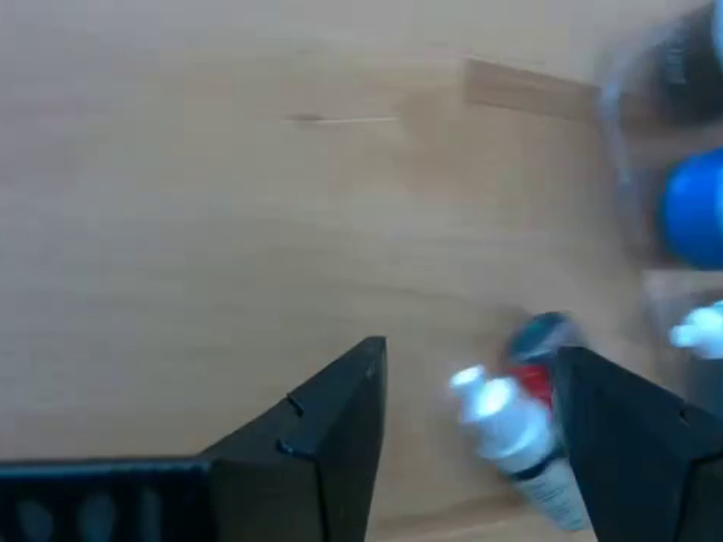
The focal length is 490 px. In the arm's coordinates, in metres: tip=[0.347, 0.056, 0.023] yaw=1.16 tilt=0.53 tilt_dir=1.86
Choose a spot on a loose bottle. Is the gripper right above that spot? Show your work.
Loose bottle: at (514, 429)
Where the gripper would land: (434, 348)
Offset right in the picture ≈ 0.016 m
Offset up in the picture ≈ -0.020 m
Picture right, in the arm's axes = (cos(yaw), sin(yaw)) = (cos(1.16), sin(1.16)) = (0.399, 0.917)
Picture up, in the arm's axes = (-sin(yaw), cos(yaw)) = (-0.917, 0.399)
Move = offset right × picture right + offset up × picture up = 0.016 × (0.399, 0.917) + (-0.020) × (-0.917, 0.399) = (0.025, 0.007) m
Target = tip + move = (0.347, 0.056) + (0.025, 0.007) = (0.372, 0.063) m
Length of the move = √(0.025² + 0.007²) = 0.026 m
Lined up (within 0.02 m)? 0.026 ≥ 0.02, so no
